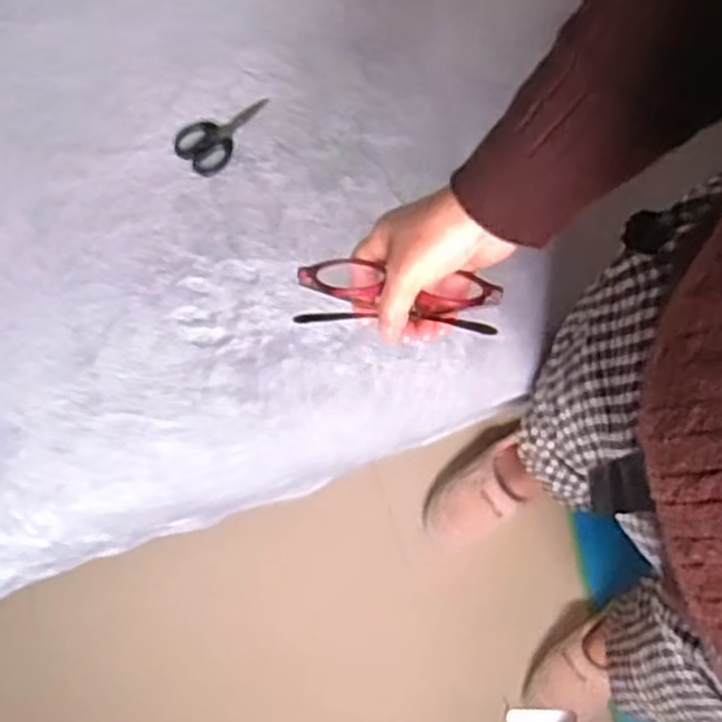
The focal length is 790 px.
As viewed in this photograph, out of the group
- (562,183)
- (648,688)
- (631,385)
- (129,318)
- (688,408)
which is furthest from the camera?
(129,318)

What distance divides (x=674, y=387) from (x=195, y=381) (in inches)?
23.47

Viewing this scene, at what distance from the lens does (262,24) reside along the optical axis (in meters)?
0.937

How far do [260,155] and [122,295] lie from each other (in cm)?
21.9

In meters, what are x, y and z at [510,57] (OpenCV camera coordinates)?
(0.166, -0.334, 0.906)

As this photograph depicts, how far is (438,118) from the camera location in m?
0.892

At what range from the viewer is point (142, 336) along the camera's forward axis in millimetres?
816

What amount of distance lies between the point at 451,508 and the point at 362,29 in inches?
27.20

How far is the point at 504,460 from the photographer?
4.198 ft

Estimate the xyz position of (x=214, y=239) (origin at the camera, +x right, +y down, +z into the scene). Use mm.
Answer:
(-155, -127, 848)

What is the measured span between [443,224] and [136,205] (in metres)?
0.500

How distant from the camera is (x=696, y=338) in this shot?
0.262 meters

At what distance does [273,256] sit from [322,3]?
12.77 inches

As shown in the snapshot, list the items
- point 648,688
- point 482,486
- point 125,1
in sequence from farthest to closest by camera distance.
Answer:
point 482,486 → point 125,1 → point 648,688

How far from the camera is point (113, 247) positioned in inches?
33.46

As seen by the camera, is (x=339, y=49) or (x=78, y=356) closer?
(x=78, y=356)

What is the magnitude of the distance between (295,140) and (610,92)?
1.820 ft

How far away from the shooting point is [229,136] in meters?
0.902

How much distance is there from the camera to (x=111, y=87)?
90.2 centimetres

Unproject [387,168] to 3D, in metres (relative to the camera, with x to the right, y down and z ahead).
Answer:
(0.029, -0.208, 0.877)

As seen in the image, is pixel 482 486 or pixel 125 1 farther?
pixel 482 486

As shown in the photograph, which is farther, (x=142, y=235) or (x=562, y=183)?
(x=142, y=235)

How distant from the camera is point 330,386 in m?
0.812
